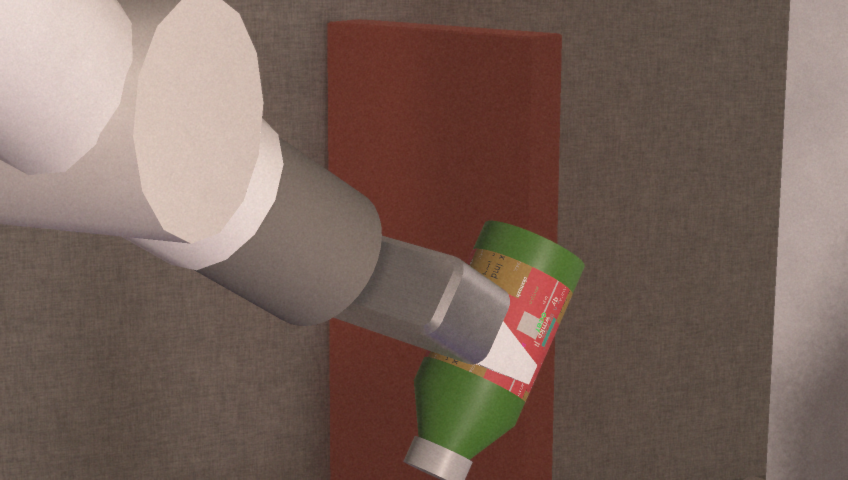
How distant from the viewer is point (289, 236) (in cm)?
65.0

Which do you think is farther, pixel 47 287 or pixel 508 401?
pixel 47 287

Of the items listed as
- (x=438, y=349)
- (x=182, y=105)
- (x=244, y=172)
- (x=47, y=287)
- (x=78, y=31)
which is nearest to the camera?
(x=78, y=31)

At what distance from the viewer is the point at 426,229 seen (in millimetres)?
3296

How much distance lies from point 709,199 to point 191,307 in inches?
49.04

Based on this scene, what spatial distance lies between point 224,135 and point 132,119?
0.196 ft

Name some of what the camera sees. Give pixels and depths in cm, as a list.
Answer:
- bottle [477, 392]: 76.9 cm

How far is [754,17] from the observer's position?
383.6cm

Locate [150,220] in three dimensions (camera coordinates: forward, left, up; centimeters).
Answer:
(57.1, 9.4, 0.7)

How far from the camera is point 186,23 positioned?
1.887 feet

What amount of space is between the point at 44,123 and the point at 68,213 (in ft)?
0.201

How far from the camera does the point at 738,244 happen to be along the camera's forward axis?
12.932ft

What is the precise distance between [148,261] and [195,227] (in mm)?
2849

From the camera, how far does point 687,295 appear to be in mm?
3915

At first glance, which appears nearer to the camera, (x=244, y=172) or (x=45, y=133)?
(x=45, y=133)

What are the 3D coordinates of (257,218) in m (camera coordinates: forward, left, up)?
(0.634, 0.063, 0.008)

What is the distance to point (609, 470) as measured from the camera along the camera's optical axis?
392.7 centimetres

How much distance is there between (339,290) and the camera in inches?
26.72
